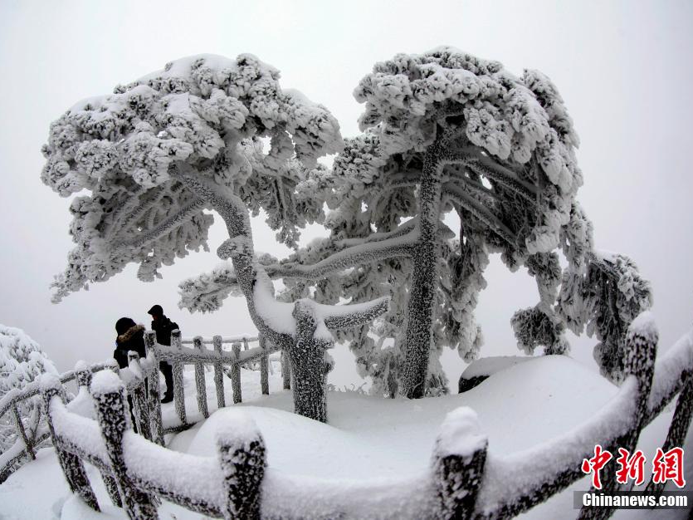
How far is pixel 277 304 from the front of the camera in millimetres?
5576

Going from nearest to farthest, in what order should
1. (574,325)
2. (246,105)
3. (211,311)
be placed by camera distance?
1. (246,105)
2. (574,325)
3. (211,311)

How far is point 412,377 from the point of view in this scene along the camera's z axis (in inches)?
263

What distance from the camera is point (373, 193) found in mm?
6984

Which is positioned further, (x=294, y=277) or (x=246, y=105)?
(x=294, y=277)

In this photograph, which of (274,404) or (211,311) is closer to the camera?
(274,404)

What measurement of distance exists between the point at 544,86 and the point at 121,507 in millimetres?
6018

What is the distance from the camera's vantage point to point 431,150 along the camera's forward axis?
607 centimetres

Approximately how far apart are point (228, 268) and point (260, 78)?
3.39 m

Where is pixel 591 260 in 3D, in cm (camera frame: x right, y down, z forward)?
(355, 1, 596)

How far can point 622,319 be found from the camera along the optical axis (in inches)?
233

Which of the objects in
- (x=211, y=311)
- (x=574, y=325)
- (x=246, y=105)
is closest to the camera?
(x=246, y=105)

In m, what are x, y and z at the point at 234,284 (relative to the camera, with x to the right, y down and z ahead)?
(-2.02, 0.44, 7.19)

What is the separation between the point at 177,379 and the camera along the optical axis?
6.23 m

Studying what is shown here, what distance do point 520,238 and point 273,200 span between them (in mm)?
4169

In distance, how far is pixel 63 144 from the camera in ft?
15.5

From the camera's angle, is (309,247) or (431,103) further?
(309,247)

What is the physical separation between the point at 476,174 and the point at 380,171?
1.73 metres

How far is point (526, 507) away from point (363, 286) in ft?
23.0

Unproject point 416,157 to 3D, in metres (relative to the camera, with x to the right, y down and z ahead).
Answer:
(1.17, -1.73, 6.84)

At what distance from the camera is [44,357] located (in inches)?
376

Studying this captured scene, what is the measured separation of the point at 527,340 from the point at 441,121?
3924mm

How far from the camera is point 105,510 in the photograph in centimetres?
238
